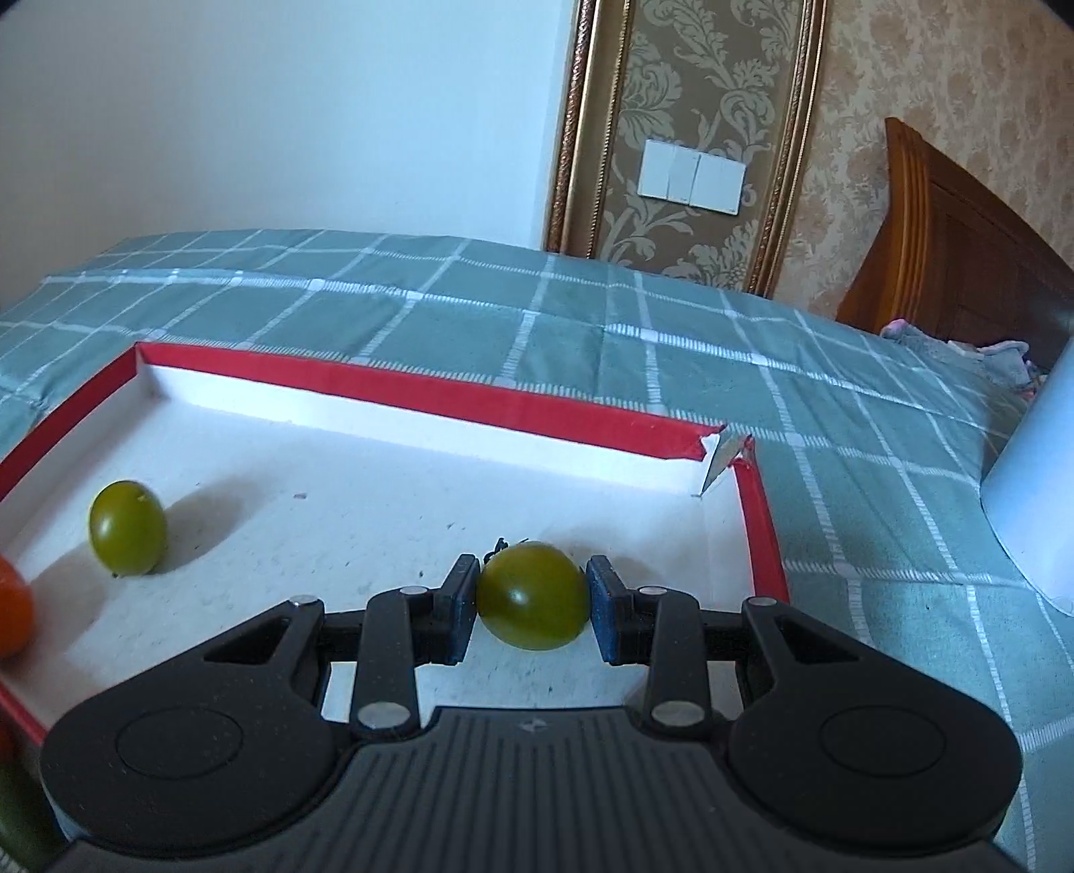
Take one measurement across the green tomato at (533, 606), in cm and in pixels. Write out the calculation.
Physical size ≈ 2.9 cm
Edges: (533, 541), (533, 651)
Size in pixels = 651 - 541 = 110 px
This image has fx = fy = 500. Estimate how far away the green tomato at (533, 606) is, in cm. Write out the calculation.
Depth = focal length * physical size / size in pixels = 500 * 2.9 / 110 = 13.2 cm
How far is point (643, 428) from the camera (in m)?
0.210
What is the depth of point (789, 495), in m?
0.236
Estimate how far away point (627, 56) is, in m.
0.537
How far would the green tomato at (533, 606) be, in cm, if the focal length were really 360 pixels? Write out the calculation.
Depth = focal length * physical size / size in pixels = 360 * 2.9 / 110 = 9.5 cm
